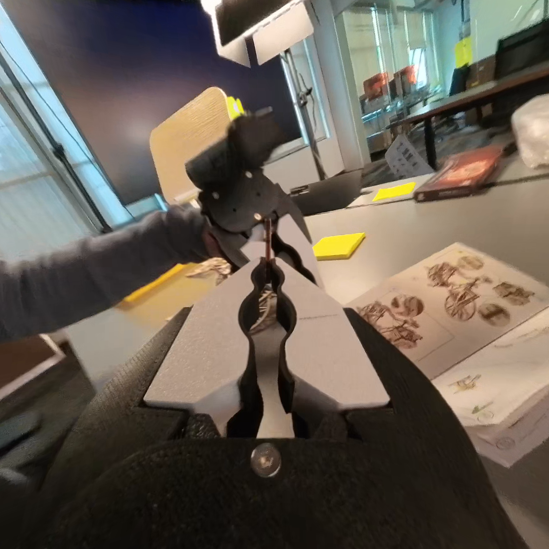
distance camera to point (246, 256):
238 millimeters
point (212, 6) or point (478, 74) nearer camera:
Point (212, 6)
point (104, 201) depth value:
2656 millimeters
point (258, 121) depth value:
166 millimeters
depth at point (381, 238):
413 millimeters
